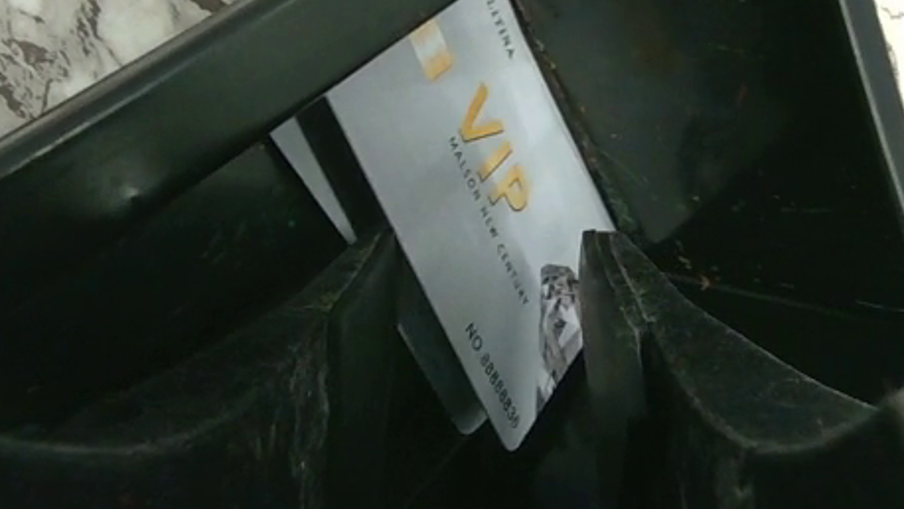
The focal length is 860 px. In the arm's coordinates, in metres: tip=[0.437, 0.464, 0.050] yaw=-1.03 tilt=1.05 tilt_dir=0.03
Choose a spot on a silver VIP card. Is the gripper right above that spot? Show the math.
Silver VIP card: pixel (447, 113)
Spot straight below the gripper: (433, 235)
Error right in the image ≈ 0.002 m
Error up in the image ≈ 0.023 m
Image right, in the arm's axes = (cos(yaw), sin(yaw)) = (cos(-1.03), sin(-1.03)) = (0.515, -0.857)
Image up, in the arm's axes = (-sin(yaw), cos(yaw)) = (0.857, 0.515)
Move = error right × image right + error up × image up = 0.002 × (0.515, -0.857) + 0.023 × (0.857, 0.515) = (0.021, 0.010) m
Target = tip + move = (0.437, 0.464) + (0.021, 0.010) = (0.458, 0.474) m
Length of the move = √(0.021² + 0.010²) = 0.023 m
Lined up (within 0.02 m)? 0.023 ≥ 0.02, so no
